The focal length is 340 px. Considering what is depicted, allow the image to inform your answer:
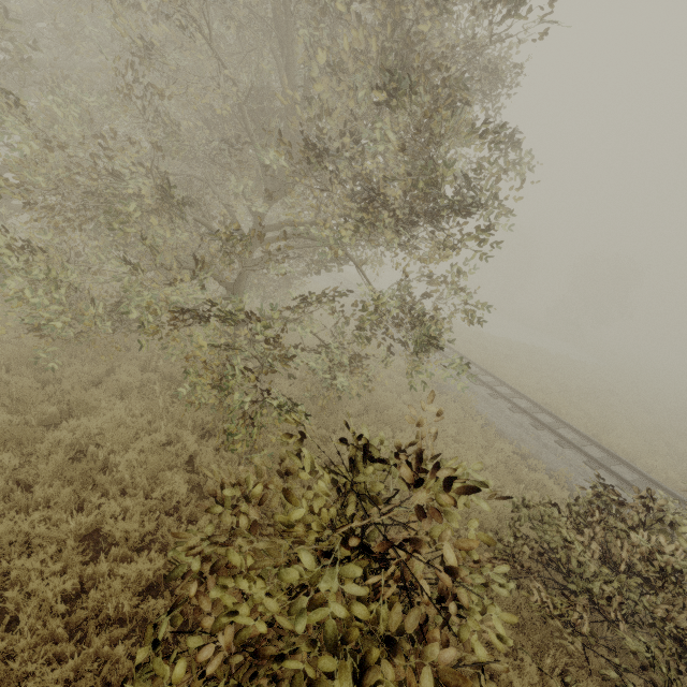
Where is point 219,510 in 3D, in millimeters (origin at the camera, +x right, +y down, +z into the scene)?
(-1164, 1567, 3225)

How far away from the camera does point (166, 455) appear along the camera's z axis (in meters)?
6.56

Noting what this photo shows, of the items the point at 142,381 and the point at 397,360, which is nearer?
the point at 142,381

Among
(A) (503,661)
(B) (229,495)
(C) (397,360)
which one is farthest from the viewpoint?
(C) (397,360)

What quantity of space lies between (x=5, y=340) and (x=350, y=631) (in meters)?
10.5

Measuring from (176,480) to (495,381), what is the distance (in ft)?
46.2

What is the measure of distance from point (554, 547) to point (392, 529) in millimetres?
2724

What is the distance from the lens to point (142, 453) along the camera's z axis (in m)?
6.45

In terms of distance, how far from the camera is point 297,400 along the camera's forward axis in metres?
10.3

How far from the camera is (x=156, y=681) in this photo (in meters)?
2.77

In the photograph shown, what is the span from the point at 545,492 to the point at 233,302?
9.28 meters

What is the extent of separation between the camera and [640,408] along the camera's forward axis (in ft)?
74.3

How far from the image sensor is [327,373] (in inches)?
302

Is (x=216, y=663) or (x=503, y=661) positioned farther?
(x=503, y=661)

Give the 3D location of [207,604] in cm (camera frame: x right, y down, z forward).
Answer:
(-103, 199, 262)

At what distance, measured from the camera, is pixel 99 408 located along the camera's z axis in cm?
709

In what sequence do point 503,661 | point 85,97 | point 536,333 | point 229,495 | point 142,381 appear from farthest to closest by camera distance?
1. point 536,333
2. point 142,381
3. point 85,97
4. point 503,661
5. point 229,495

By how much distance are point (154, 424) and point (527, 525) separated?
9004mm

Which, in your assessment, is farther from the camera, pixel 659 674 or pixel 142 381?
pixel 142 381

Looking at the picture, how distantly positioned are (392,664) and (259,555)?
1.25m
